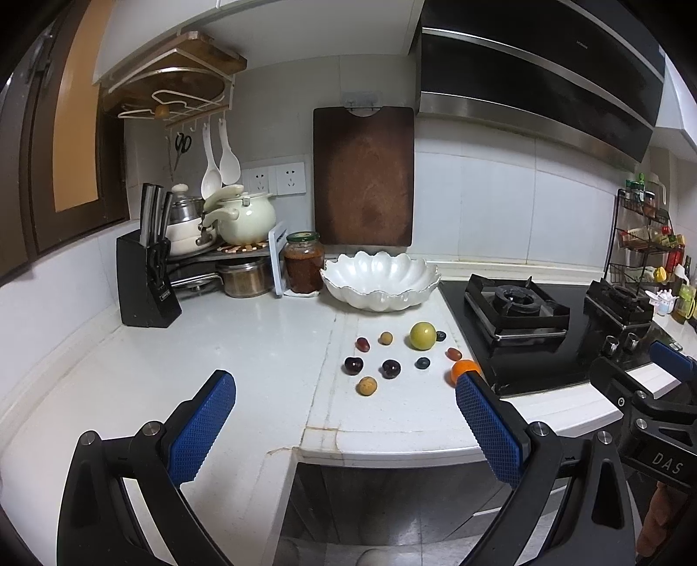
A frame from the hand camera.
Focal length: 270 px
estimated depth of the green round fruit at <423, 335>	436 mm
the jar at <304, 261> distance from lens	631 mm
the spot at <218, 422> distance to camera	89 mm
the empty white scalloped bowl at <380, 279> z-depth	726 mm
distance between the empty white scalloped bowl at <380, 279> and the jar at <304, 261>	219 mm
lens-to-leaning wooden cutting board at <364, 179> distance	657 mm
